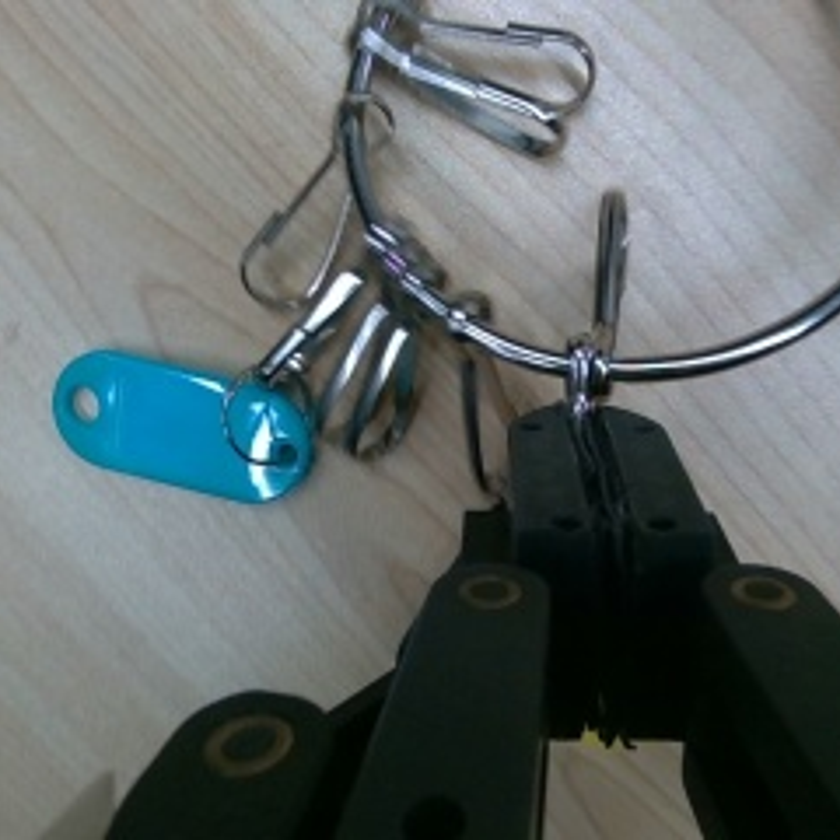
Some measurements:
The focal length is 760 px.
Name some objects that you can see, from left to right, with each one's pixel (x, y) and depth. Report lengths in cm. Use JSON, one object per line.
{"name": "blue plastic key tag", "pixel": [127, 414], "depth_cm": 13.0}
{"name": "silver metal clip", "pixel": [271, 295], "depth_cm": 13.1}
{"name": "silver metal clip", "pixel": [285, 365], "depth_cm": 13.1}
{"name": "silver metal clip", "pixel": [477, 376], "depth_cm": 13.3}
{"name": "silver metal clip", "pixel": [526, 124], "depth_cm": 12.7}
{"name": "silver metal clip", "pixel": [589, 379], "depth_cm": 12.9}

